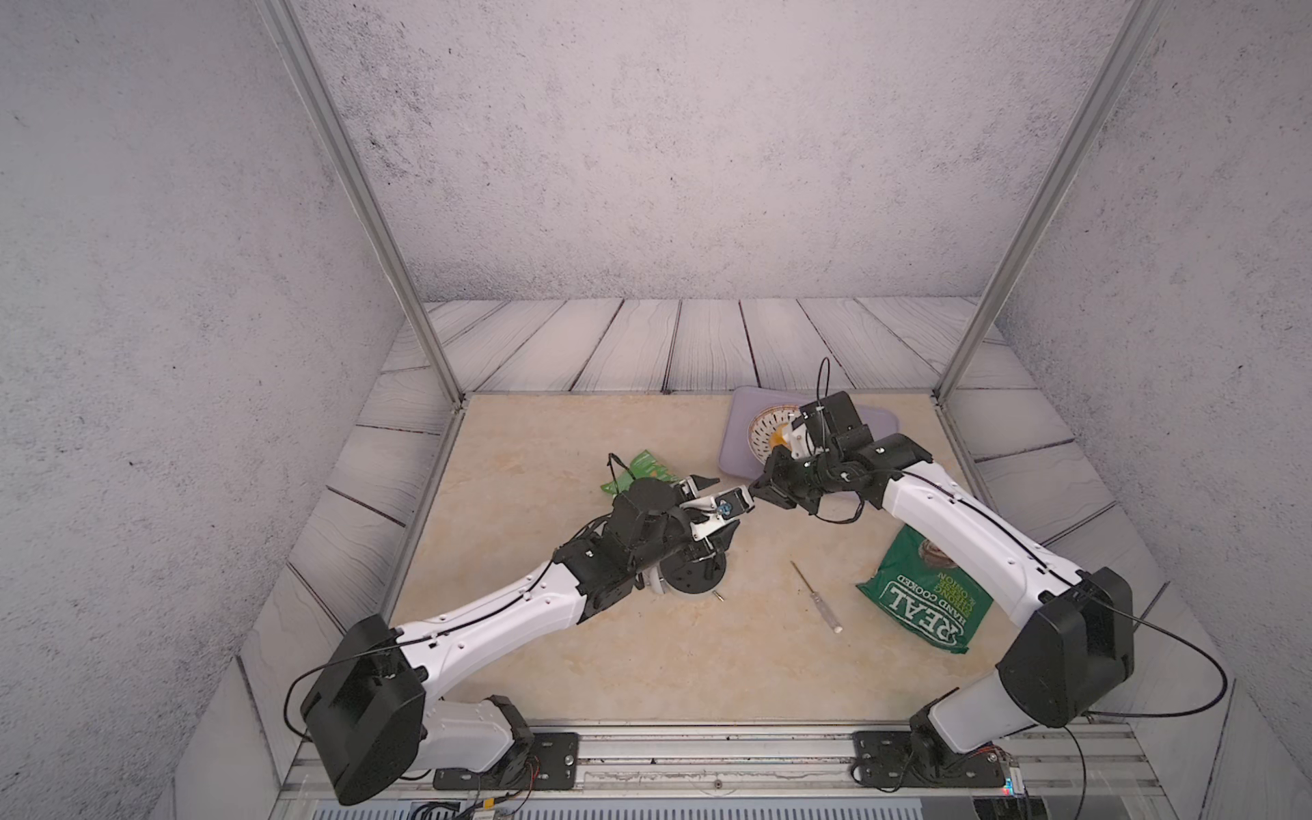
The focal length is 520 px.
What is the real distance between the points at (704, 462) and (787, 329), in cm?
34.6
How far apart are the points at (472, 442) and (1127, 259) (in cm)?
122.3
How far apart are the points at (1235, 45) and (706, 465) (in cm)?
93.5
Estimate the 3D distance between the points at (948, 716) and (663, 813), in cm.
39.9
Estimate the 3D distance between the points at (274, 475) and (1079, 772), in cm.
118.5
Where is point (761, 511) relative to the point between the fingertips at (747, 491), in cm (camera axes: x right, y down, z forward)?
1.7, 2.6, -3.4
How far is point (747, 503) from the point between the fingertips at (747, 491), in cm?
17.0
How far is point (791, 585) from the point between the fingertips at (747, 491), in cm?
23.0
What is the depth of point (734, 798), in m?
0.720
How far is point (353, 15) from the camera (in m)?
0.725
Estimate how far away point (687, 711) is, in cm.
79.6
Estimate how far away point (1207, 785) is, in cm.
65.8
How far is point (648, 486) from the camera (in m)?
0.606
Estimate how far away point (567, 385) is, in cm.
126.1
